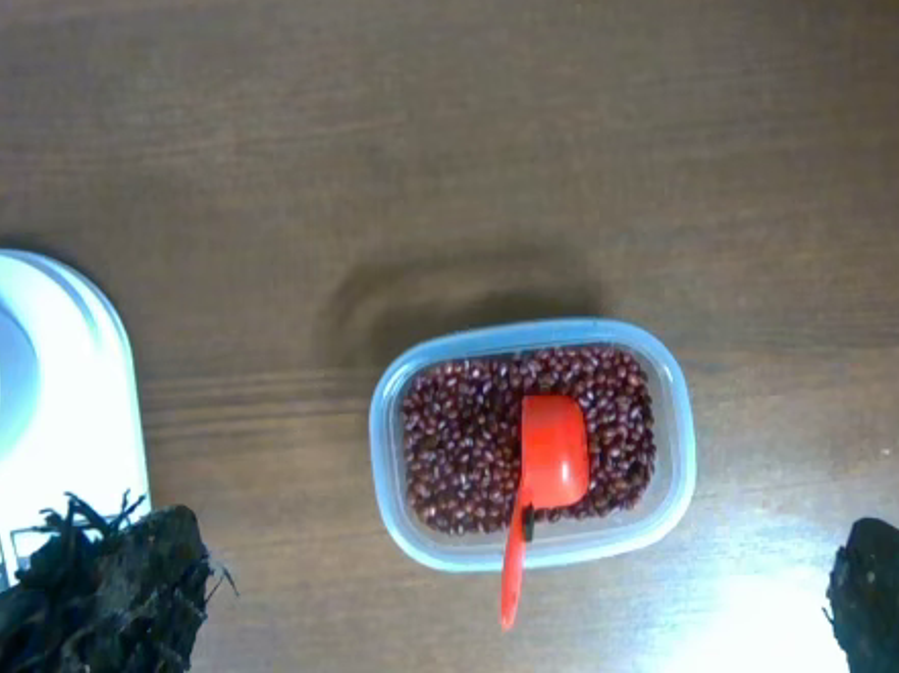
(1) Given the fingertips' 0.53 m straight-line range, does the scoop at column 555, row 435 lie out of range?
[1] No
[2] Yes
Solution: [1] No
(2) What 3D move in camera directions (left/right, up/down, forward/back) takes the container at column 590, row 539 to the position of the scoop at column 555, row 435?
[1] left: 0.02 m, up: 0.05 m and forward: 0.00 m
[2] left: 0.02 m, down: 0.05 m and forward: 0.00 m
Solution: [1] left: 0.02 m, up: 0.05 m and forward: 0.00 m
